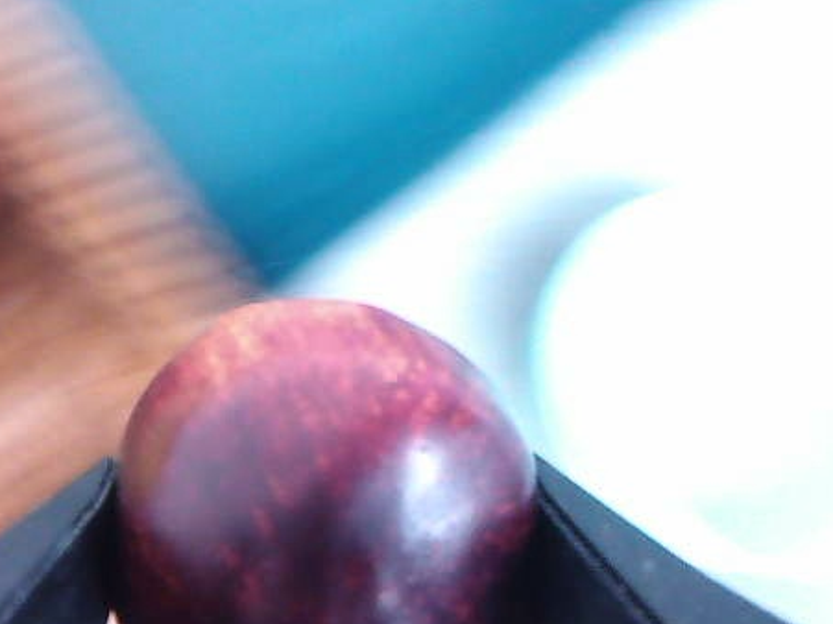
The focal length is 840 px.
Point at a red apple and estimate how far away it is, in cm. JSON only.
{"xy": [327, 499], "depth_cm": 8.9}
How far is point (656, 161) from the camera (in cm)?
33.5
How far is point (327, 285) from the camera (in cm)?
30.4
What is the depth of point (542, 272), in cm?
31.7
